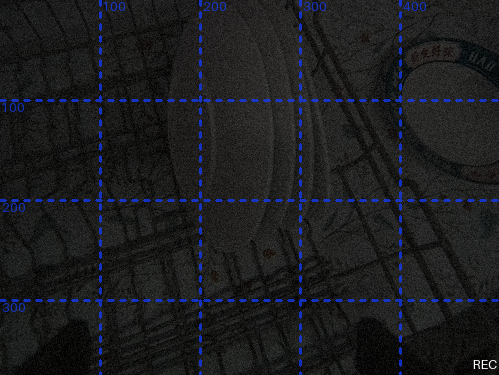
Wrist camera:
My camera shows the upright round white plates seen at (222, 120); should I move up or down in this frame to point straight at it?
Up.
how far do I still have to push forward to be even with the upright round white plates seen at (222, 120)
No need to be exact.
12 centimetres.
